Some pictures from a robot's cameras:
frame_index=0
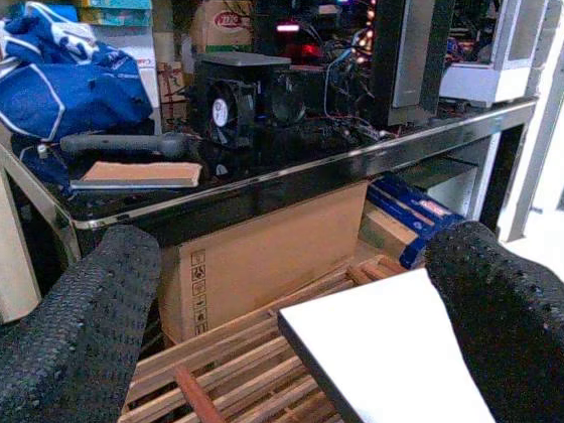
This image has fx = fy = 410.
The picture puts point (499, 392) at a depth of 3.1 in.
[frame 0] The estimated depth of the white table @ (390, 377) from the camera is 10.0 in.
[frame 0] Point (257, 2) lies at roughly 37.7 in from the camera.
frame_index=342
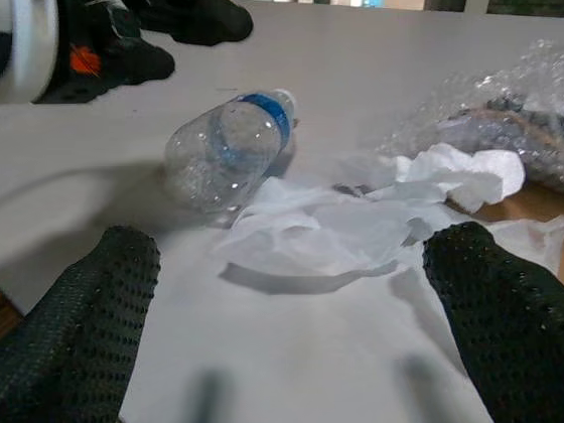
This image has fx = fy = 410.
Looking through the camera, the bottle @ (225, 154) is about 9.3 in away.
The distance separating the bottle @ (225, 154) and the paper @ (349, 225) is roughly 3.3 in.
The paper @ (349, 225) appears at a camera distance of 8.1 in.
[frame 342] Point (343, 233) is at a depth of 7.9 in.
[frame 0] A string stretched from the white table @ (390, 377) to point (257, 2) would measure 36.6 in.
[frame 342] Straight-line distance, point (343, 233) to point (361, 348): 2.3 in.
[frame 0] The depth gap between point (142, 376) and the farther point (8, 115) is 7.4 in.
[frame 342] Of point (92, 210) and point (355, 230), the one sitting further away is point (92, 210).
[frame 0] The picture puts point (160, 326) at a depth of 23.5 in.
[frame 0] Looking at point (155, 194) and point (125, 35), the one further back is point (125, 35).
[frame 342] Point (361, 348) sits 6.4 in from the camera.
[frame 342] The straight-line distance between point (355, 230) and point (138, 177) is 6.1 in.
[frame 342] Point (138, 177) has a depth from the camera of 10.9 in.
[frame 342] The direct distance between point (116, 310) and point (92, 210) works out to 7.6 in.
